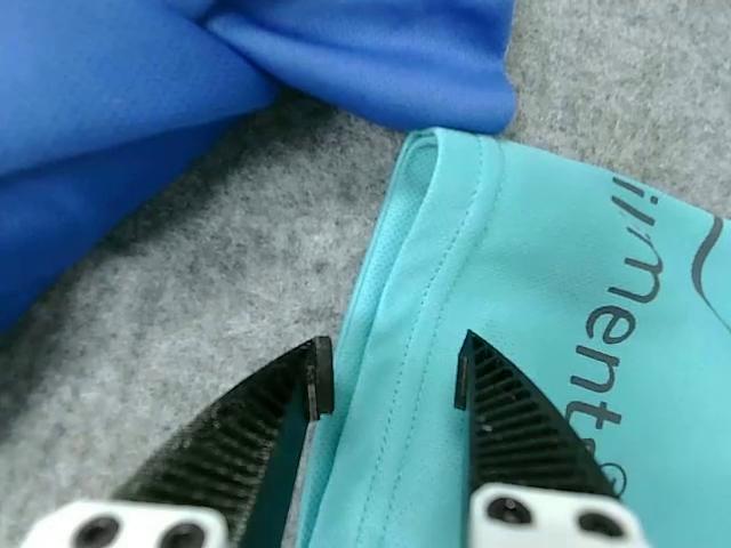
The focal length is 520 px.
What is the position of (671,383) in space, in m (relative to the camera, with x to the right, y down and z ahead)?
(0.085, 0.031, 0.140)

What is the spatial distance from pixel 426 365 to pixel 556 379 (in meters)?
0.04

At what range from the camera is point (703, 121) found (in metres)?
0.16

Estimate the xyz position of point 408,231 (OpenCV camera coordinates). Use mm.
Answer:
(14, -9, 132)

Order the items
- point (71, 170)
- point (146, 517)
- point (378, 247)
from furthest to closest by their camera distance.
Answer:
point (378, 247) > point (71, 170) > point (146, 517)

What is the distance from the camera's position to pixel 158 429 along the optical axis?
0.14m

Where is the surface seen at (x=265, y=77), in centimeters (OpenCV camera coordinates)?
(-1.9, -4.1, 11.1)

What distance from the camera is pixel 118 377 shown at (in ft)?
0.46

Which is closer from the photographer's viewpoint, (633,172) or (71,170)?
(71,170)

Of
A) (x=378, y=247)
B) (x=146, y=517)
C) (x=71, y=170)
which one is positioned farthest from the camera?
(x=378, y=247)

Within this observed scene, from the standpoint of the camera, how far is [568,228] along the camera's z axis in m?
0.13

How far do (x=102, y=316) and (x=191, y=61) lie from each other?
7.7 cm

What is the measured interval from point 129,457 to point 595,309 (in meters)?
0.13

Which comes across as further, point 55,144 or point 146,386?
point 146,386

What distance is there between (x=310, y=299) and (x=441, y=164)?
0.169 feet

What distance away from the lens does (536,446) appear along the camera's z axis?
0.295 feet

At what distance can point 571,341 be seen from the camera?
0.448 feet

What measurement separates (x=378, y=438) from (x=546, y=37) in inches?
4.97

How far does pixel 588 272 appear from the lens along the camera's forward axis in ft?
0.45

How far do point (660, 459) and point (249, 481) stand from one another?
0.370 feet

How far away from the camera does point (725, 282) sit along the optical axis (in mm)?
145

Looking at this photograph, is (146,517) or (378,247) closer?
(146,517)

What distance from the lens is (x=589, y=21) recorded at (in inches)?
6.24
